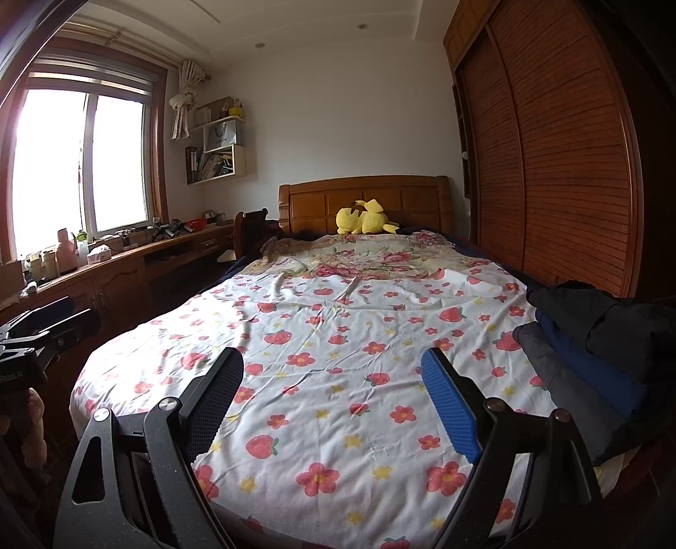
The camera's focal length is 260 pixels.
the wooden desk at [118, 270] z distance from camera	96.7 cm
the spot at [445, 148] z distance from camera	182.6 cm
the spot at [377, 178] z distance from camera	192.7 cm
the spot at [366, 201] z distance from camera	195.7 cm
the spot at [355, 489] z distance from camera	24.3 cm
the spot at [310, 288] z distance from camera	101.4 cm
